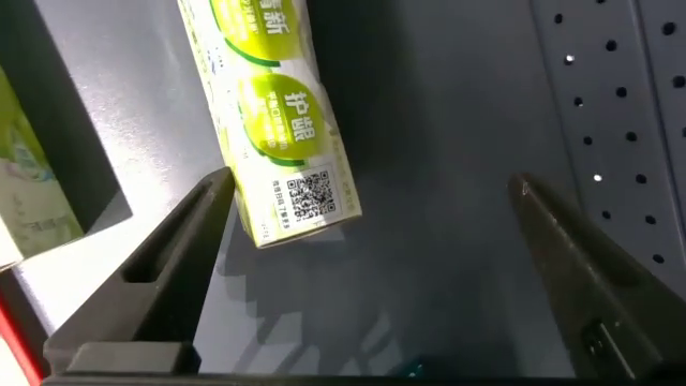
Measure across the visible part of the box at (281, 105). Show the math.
Actual size ~ 4.0 cm
Edges: (215, 125), (325, 93)
Size in the image = sqrt((325 - 215)**2 + (125 - 93)**2) = 115 px
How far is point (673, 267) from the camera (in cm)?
20.1
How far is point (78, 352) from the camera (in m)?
0.062
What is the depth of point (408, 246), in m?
0.193
